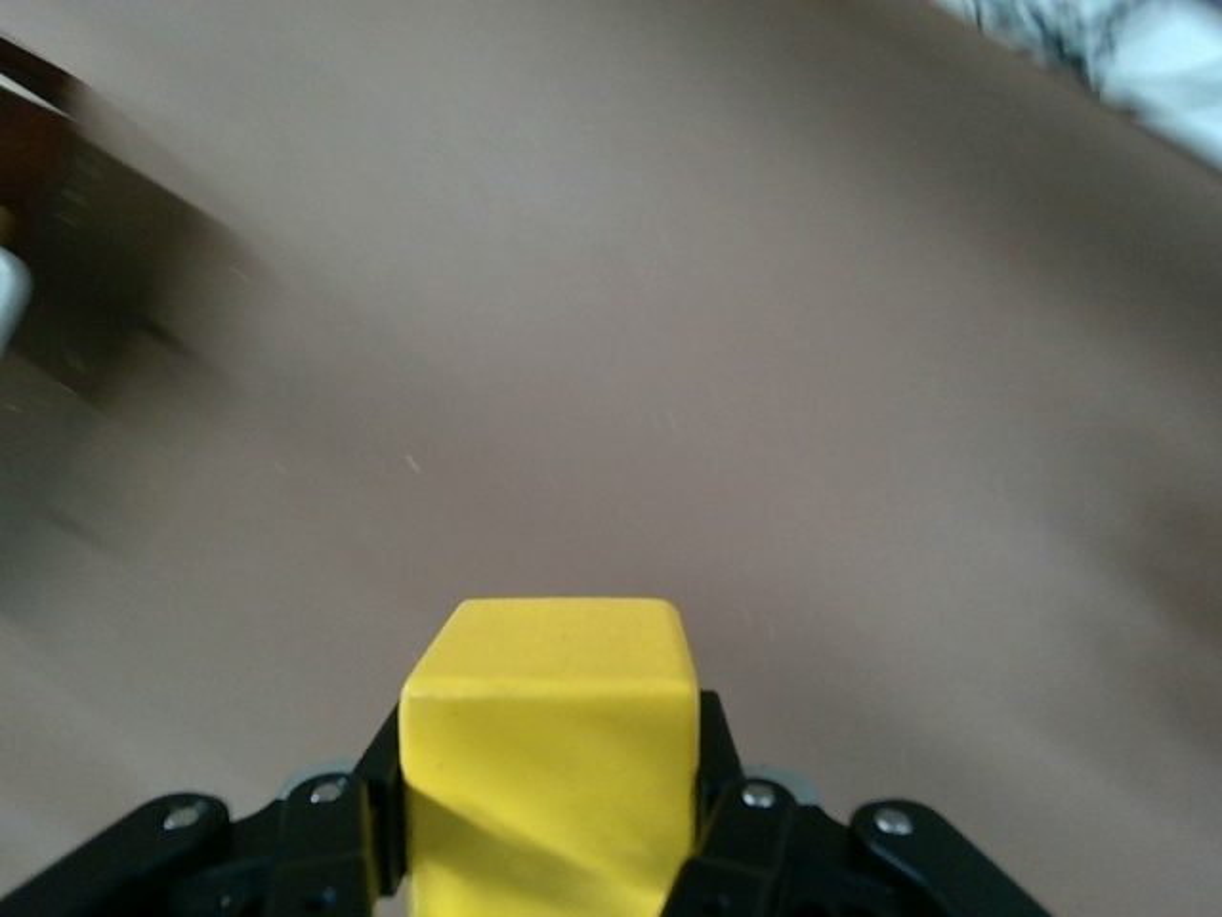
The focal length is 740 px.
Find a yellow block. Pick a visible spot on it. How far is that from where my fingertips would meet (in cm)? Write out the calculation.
Where the fingertips would meet: at (567, 730), depth ≈ 16.4 cm
Yellow block: at (548, 711), depth ≈ 12.4 cm
Forward = object depth - fingertip depth = 12.4 - 16.4 = -4.0 cm
Right of the fingertips ≈ 0.0 cm
Down from the fingertips ≈ -1.8 cm
Total distance = √(forward² + right² + down²) = √((-4.0)² + 0.0² + (-1.8)²) = 4.4 cm
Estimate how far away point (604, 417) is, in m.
0.532
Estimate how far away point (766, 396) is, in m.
0.520
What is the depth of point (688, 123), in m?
0.510
